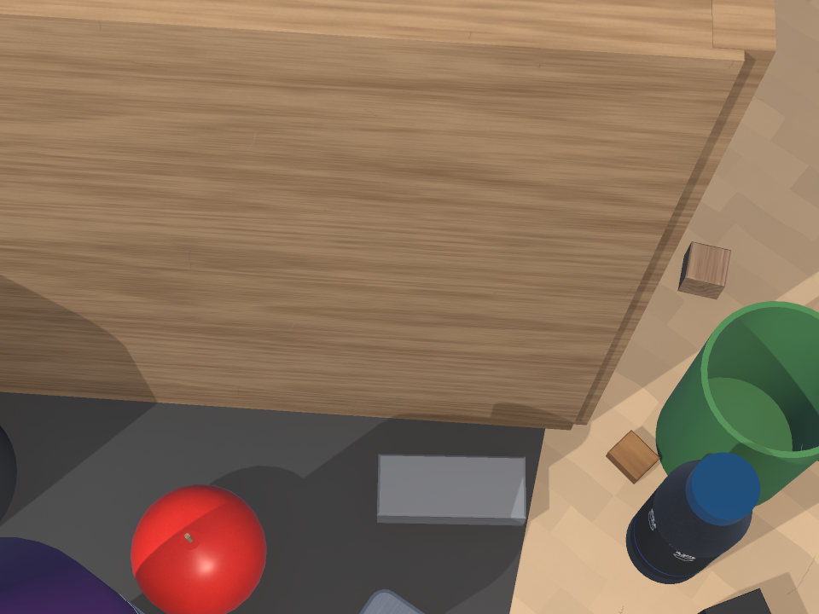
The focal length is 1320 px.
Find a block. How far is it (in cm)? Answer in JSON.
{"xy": [632, 456], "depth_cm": 70.3}
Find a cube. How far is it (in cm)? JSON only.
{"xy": [704, 270], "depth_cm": 73.0}
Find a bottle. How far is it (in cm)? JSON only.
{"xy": [693, 518], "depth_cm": 58.9}
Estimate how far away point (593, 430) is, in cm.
72.0
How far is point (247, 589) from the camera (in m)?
0.649
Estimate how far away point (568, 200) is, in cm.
45.3
